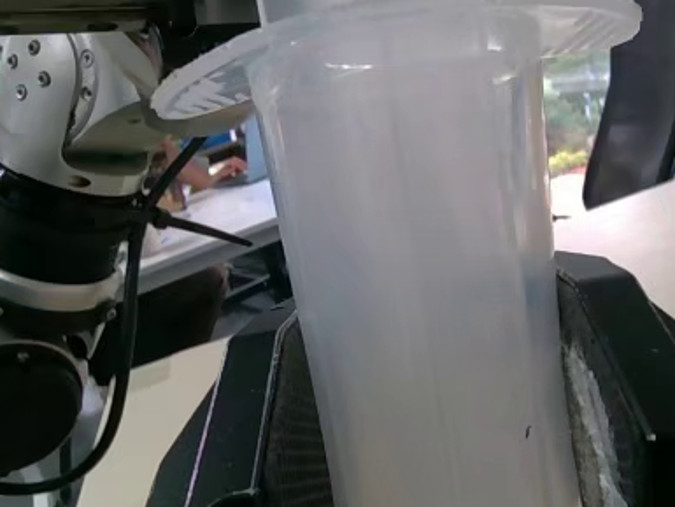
Q: What depth does the camera see point [235, 388] at? Tell me briefly.
A: 3.0 inches or so.
Q: closest to cam between point [130, 276] and point [607, 386]? Tell me briefly.
A: Point [607, 386] is nearer.
Q: the depth at point [575, 369]? Tell me briefly.
A: Maybe 3.0 inches.
Q: How far from the camera would you say point [404, 146] is? Tell me briefly.
A: It's roughly 2.9 inches from the lens.
